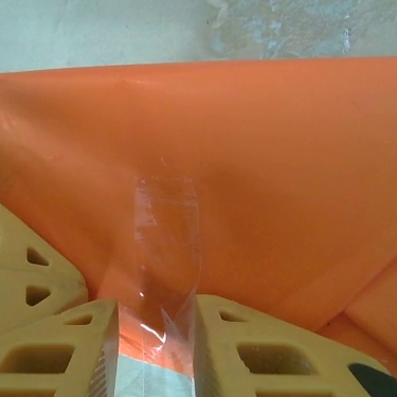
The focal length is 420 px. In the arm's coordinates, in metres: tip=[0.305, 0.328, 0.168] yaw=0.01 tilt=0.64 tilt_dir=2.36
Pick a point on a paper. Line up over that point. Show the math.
Paper: pixel (273, 158)
Going straight down, the gripper lands at: (166, 310)
Offset right in the picture ~ 0.025 m
Offset up in the picture ~ 0.036 m
Picture right, in the arm's axes = (cos(yaw), sin(yaw)) = (cos(0.01), sin(0.01)) = (1.000, 0.010)
Picture up, in the arm's axes = (-sin(yaw), cos(yaw)) = (-0.010, 1.000)
Move = offset right * picture right + offset up * picture up = 0.025 * (1.000, 0.010) + 0.036 * (-0.010, 1.000) = (0.025, 0.036) m
Target = tip + move = (0.305, 0.328) + (0.025, 0.036) = (0.330, 0.364) m
Distance to move = sqrt(0.025**2 + 0.036**2) = 0.044 m
Lined up to begin with (within 0.02 m)? 0.044 >= 0.02, so no
